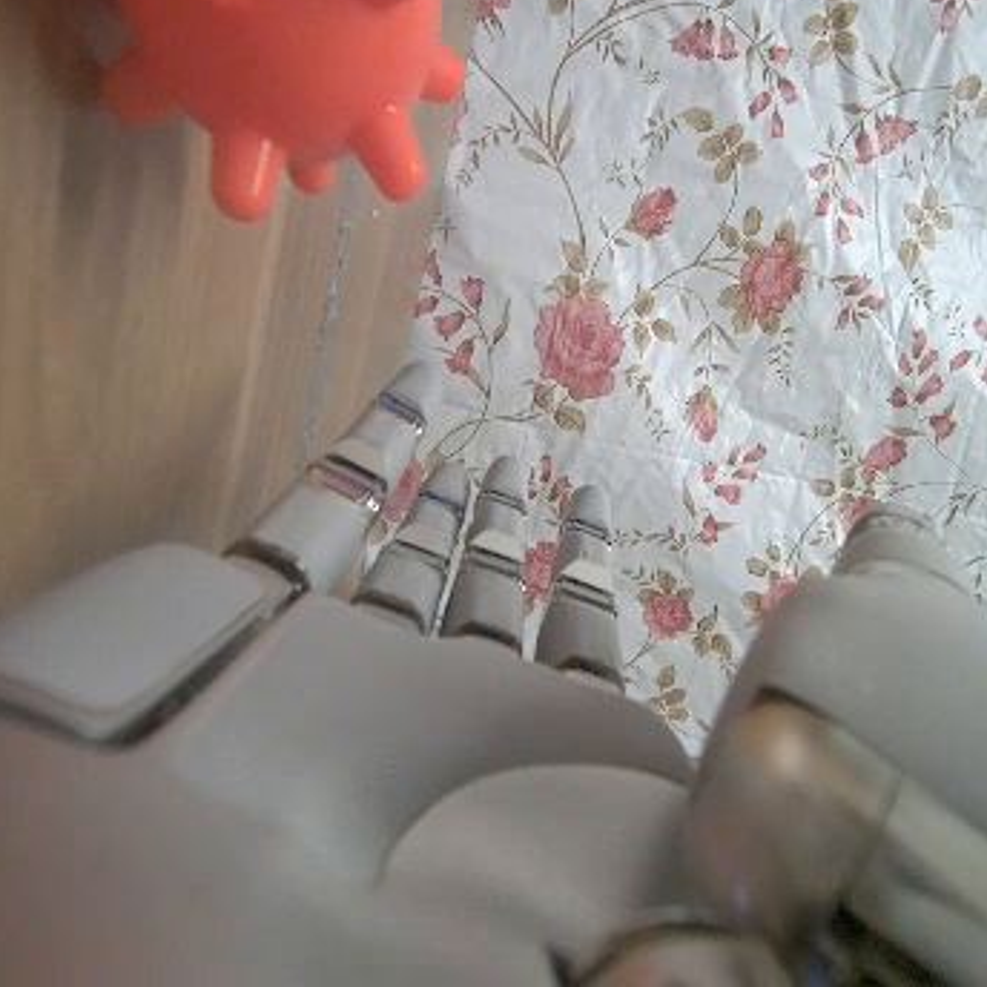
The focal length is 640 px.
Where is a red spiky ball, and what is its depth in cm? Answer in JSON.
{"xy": [282, 61], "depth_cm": 9.3}
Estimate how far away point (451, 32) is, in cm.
40.0
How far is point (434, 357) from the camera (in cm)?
54.3
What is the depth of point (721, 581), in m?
0.611
